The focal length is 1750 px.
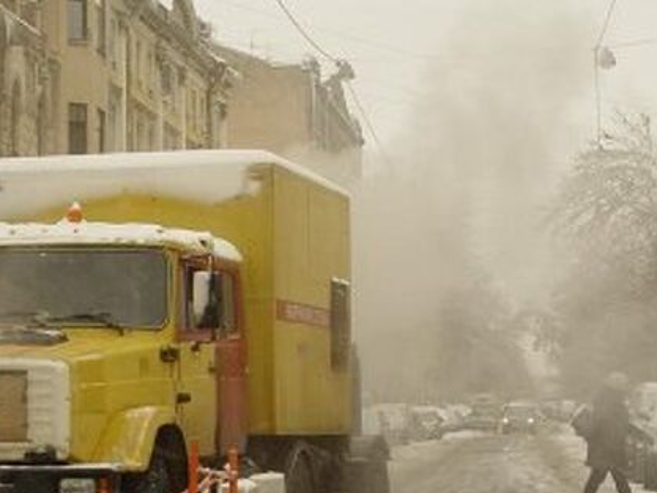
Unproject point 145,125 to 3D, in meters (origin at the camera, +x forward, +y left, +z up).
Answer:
(55.37, 5.79, 3.85)

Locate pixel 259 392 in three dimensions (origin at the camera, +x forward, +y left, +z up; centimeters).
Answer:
(1473, 58, -124)

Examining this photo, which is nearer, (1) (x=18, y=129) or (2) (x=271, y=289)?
(2) (x=271, y=289)

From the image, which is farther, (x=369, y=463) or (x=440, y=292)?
(x=440, y=292)

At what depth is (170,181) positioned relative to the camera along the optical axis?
1457cm

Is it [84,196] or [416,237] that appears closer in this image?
[84,196]

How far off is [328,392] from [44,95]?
91.5 ft

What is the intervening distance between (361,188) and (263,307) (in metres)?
23.8

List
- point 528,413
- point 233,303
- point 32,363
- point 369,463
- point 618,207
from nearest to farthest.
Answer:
1. point 32,363
2. point 233,303
3. point 369,463
4. point 618,207
5. point 528,413

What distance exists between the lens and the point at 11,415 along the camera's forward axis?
11.8 meters

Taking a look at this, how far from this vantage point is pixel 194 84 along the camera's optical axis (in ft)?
210

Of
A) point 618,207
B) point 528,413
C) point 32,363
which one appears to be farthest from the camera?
point 528,413

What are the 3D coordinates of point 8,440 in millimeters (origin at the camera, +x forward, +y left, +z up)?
(11798, 2181, -1321)

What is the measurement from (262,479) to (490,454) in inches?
1291

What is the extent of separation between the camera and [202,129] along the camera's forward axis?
215 feet

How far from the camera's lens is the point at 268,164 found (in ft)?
48.1

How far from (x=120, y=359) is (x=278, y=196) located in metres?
3.04

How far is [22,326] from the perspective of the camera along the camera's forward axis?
12.6m

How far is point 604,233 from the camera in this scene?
55.7m

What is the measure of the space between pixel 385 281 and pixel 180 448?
81.8 feet

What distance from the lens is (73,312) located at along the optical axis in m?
12.8

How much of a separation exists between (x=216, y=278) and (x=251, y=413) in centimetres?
181

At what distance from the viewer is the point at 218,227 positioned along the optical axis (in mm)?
14505
